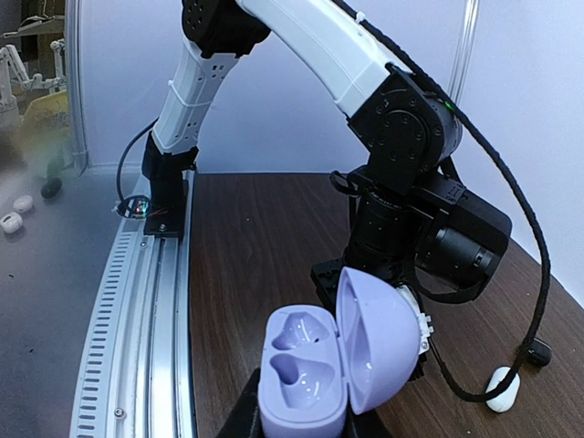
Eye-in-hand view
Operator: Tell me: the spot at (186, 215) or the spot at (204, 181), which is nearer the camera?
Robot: Out of the spot at (186, 215) and the spot at (204, 181), closest to the camera is the spot at (186, 215).
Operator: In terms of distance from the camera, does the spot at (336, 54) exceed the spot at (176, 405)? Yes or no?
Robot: No.
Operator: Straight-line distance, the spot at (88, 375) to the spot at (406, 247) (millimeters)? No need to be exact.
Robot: The segment joining the spot at (88, 375) and the spot at (406, 247) has a length of 345 mm.
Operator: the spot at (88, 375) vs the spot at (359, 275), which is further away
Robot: Comparing the spot at (88, 375) with the spot at (359, 275), the object at greater depth is the spot at (88, 375).
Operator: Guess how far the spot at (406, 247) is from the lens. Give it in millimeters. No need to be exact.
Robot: The photo places the spot at (406, 247) at a depth of 245 mm.
